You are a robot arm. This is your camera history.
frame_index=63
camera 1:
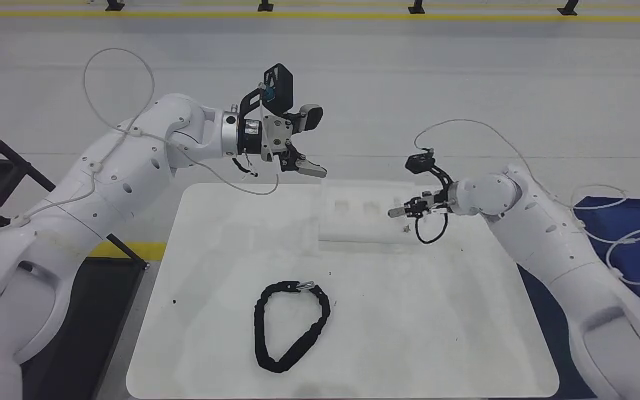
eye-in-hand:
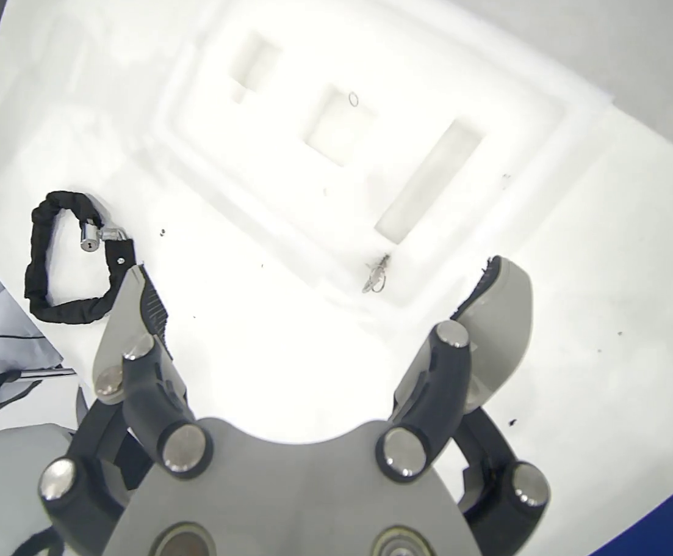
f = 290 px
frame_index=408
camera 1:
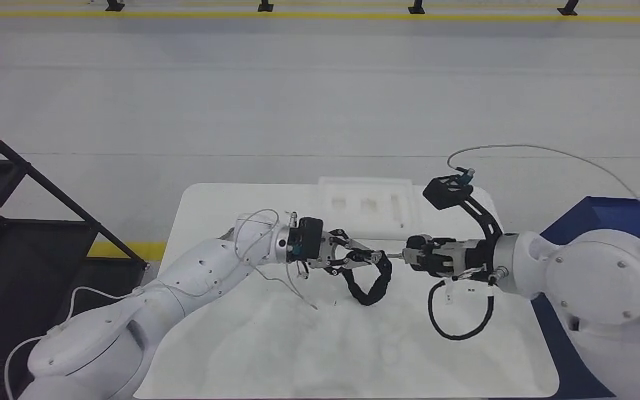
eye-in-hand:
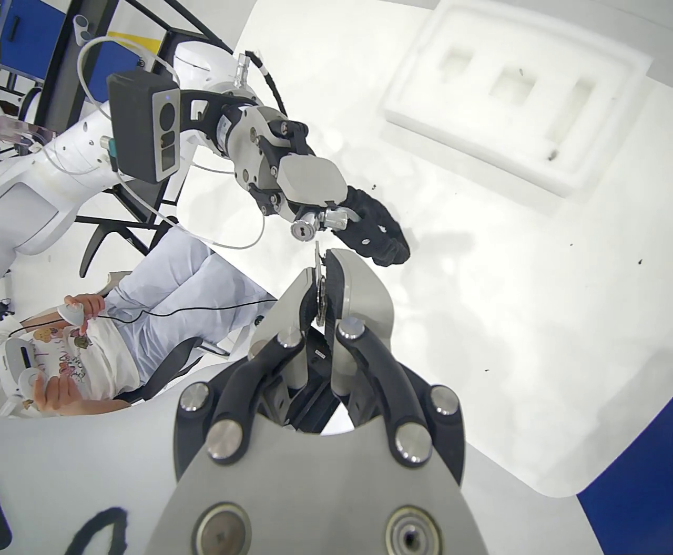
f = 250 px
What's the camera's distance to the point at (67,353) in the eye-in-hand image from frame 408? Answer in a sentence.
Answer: The point at (67,353) in the eye-in-hand image from frame 408 sits about 644 mm away.
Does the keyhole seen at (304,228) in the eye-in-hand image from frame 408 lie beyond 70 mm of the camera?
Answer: yes
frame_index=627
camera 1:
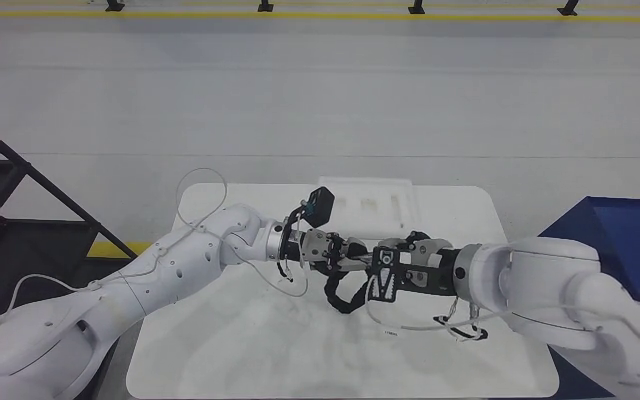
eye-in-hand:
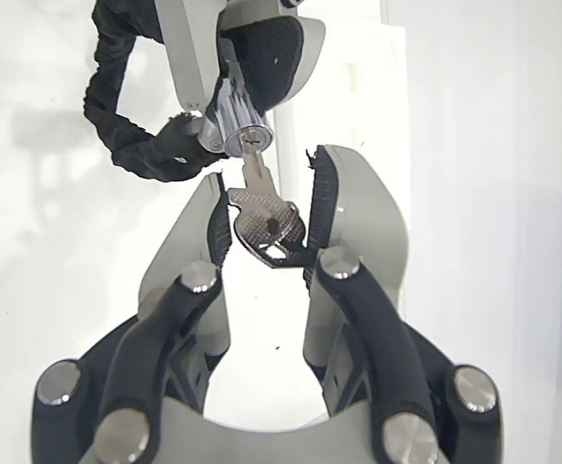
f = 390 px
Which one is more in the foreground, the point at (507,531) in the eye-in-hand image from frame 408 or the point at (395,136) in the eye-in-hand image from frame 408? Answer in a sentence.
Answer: The closer one is the point at (395,136) in the eye-in-hand image from frame 408.
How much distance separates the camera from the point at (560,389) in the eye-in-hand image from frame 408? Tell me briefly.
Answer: 345 mm or so.
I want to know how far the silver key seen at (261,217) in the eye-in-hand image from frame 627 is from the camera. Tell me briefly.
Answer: About 127 mm.
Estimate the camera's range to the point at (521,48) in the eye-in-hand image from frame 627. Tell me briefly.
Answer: Around 1777 mm.
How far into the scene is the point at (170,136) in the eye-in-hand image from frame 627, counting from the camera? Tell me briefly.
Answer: Roughly 169 mm from the viewpoint.
